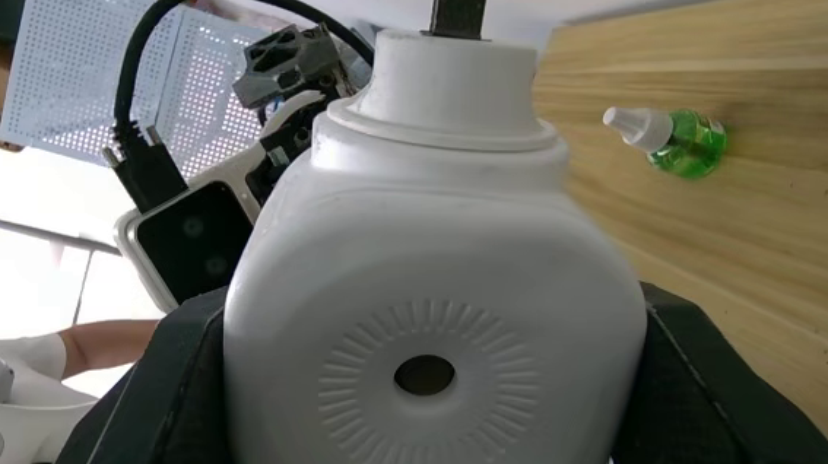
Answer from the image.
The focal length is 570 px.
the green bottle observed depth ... 37.9 cm
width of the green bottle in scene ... 3.8 cm
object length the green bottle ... 8.3 cm
